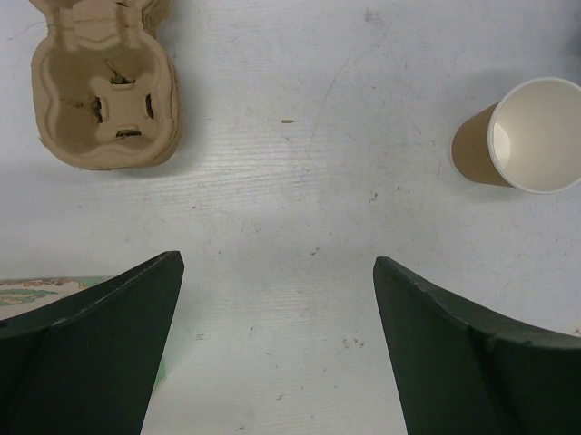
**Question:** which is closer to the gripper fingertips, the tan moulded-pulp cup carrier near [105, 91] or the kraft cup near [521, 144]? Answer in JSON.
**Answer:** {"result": "tan moulded-pulp cup carrier"}

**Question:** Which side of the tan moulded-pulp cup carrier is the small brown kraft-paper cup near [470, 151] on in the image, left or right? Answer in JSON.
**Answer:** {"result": "right"}

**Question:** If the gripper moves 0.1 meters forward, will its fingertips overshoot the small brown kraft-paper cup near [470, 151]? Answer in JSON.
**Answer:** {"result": false}

